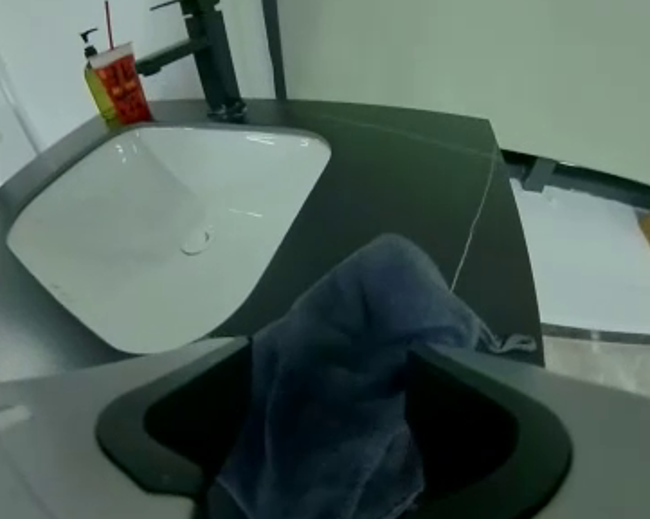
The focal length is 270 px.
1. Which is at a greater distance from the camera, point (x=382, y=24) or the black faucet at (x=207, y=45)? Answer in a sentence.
Looking at point (x=382, y=24) and the black faucet at (x=207, y=45), the one further back is point (x=382, y=24).
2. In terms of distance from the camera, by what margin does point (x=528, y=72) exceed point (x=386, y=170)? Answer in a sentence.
Behind point (x=386, y=170), at a greater camera distance, sits point (x=528, y=72), by 7.0 inches.
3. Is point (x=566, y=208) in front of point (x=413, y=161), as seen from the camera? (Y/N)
N.
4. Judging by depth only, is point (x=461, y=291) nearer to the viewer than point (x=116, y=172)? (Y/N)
Y.
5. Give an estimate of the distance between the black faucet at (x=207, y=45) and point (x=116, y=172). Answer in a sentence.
In the real scene, the black faucet at (x=207, y=45) and point (x=116, y=172) are separated by 10.5 inches, point to point.
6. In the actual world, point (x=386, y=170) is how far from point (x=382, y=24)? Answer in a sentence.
Measured in 3D, the distance from point (x=386, y=170) to point (x=382, y=24) is 19.5 inches.
